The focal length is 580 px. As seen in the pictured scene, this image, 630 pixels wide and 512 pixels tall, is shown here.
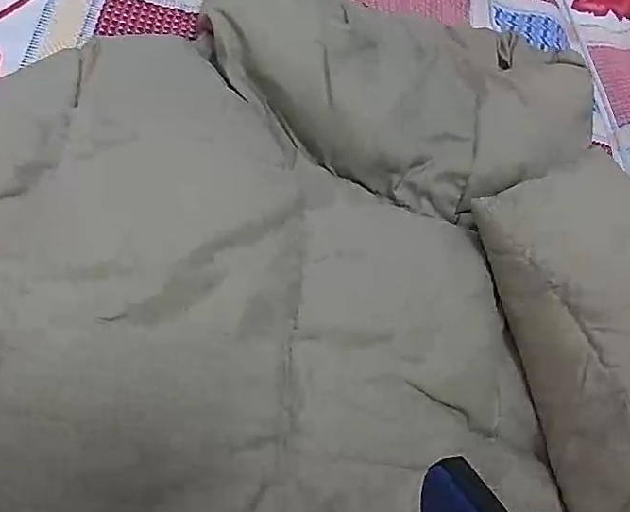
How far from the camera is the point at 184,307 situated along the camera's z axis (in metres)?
0.197

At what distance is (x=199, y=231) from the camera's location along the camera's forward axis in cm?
21.3

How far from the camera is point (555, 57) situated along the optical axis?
33.3cm

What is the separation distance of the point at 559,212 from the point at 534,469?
125mm

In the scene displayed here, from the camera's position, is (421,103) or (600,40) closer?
(421,103)

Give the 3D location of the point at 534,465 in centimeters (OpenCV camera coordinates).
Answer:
(10.4, 9.0, 24.1)

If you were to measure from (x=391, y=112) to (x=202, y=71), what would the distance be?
9.1 cm

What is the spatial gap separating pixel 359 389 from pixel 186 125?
131mm

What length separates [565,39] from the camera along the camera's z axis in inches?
19.01

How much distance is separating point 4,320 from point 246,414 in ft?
0.284

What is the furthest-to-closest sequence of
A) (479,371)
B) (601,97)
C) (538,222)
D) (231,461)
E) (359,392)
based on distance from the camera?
1. (601,97)
2. (538,222)
3. (479,371)
4. (359,392)
5. (231,461)

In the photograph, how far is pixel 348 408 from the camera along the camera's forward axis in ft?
0.678

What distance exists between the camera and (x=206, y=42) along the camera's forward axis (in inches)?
11.02

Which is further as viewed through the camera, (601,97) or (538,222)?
(601,97)

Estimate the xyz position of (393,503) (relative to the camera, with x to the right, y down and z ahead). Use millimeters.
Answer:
(31, 87, 196)

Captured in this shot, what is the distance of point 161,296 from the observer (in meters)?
0.195

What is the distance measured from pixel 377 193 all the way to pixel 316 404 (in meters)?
0.120

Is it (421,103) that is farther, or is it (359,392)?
(421,103)

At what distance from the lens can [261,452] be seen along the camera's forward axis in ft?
0.610

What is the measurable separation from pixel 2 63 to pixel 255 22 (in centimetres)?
13.5

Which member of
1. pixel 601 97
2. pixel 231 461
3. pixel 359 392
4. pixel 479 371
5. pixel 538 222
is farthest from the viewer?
pixel 601 97

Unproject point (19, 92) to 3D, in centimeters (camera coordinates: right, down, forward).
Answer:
(-12.4, -7.4, 22.3)

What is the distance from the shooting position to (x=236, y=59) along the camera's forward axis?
26.8 centimetres
